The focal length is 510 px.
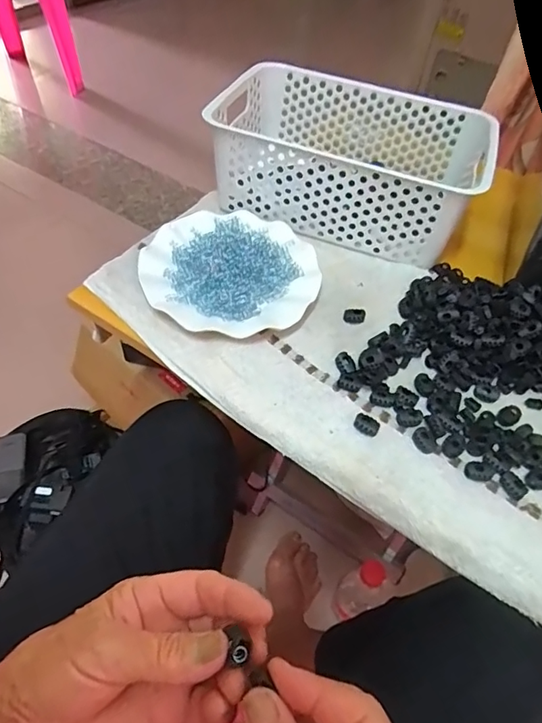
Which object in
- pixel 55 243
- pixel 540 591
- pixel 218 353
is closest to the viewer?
pixel 540 591

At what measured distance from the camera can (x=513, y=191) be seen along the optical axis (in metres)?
0.726

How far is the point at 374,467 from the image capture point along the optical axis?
41.4 centimetres

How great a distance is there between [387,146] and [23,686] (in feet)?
2.191

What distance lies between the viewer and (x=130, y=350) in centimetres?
82.3

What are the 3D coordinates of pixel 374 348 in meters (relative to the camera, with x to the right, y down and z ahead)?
(0.100, -0.013, 0.487)

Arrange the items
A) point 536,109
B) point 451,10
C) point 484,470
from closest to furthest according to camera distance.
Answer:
1. point 484,470
2. point 536,109
3. point 451,10

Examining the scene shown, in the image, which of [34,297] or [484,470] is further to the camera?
[34,297]

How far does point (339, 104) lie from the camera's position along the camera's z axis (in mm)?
653

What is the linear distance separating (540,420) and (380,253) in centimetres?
24.5

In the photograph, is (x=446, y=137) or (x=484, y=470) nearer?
(x=484, y=470)

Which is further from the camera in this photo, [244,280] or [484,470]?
[244,280]

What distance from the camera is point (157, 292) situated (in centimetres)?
50.2

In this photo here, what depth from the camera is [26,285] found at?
168.5cm

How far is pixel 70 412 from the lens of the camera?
3.246 feet

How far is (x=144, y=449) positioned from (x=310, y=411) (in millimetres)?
172

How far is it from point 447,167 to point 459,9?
158.2cm

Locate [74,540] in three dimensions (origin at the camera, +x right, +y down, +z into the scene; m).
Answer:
(-0.179, 0.163, 0.459)

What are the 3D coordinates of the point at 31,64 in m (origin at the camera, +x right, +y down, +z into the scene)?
(-1.029, -1.275, 2.177)

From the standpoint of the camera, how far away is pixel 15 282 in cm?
167.7

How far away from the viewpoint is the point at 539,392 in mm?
475

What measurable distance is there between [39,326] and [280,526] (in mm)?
1177

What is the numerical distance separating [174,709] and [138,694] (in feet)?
0.067
